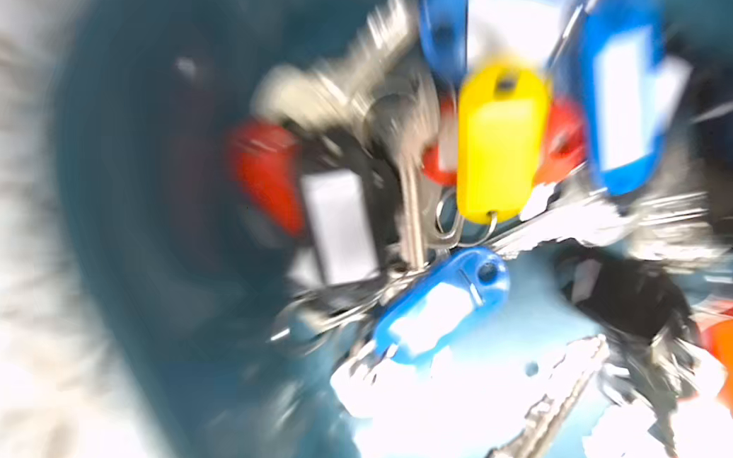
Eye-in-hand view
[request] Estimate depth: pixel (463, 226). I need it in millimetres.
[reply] The depth is 150 millimetres.
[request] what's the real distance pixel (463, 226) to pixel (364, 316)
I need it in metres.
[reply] Approximately 0.043 metres.
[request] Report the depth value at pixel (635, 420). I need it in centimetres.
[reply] Around 15.2 centimetres.
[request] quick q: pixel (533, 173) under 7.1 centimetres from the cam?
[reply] Nope
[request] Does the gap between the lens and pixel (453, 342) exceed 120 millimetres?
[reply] Yep
